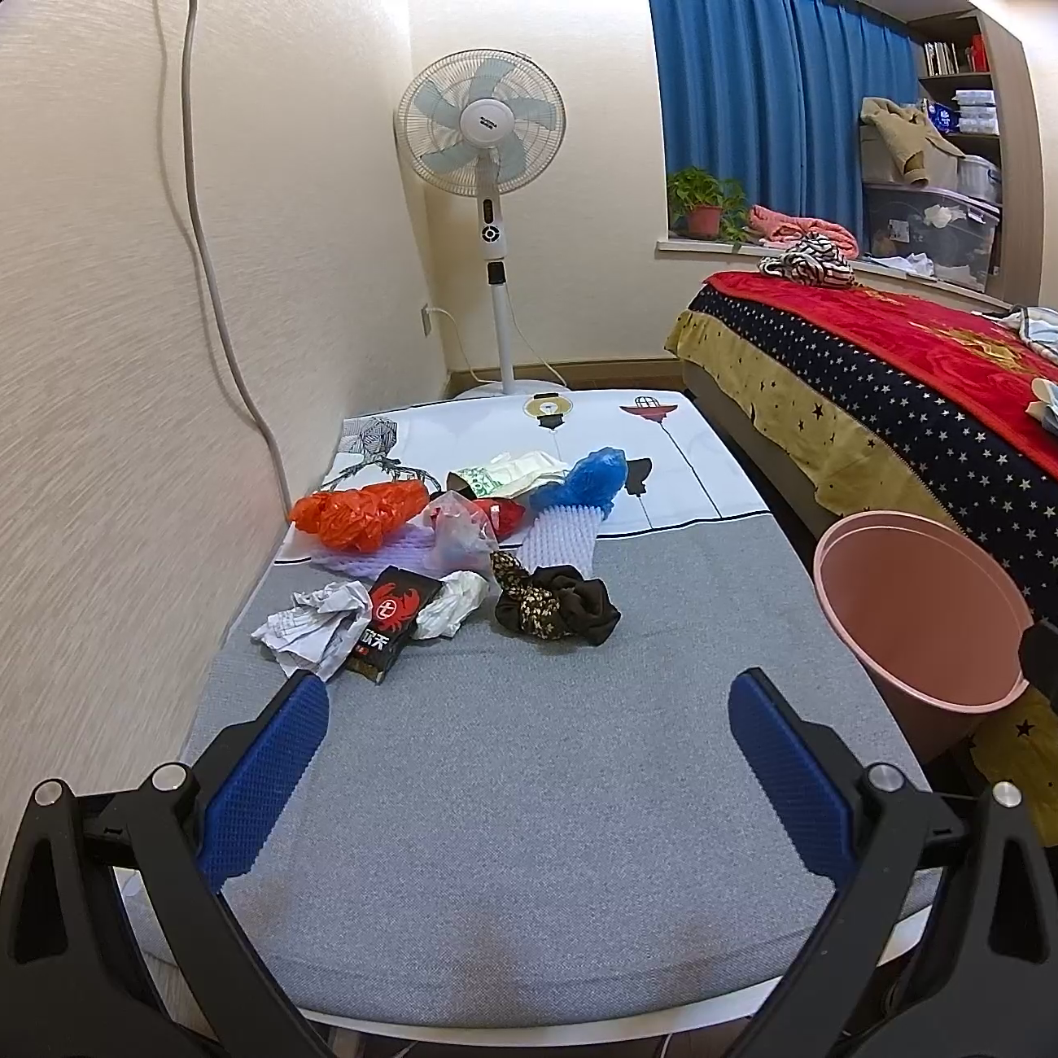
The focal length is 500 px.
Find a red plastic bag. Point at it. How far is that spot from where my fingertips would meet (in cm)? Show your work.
Where the fingertips would meet: at (530, 661), depth ≈ 13.1 cm
Red plastic bag: at (351, 519), depth ≈ 39.1 cm
Forward = object depth - fingertip depth = 39.1 - 13.1 = 26.0 cm
Right of the fingertips ≈ -14.7 cm
Down from the fingertips ≈ -4.4 cm
Distance = √(forward² + right² + down²) = √(26.0² + (-14.7)² + (-4.4)²) = 30.2 cm
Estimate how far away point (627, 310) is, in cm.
156.9
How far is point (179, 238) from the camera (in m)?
0.27
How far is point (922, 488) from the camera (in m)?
0.45
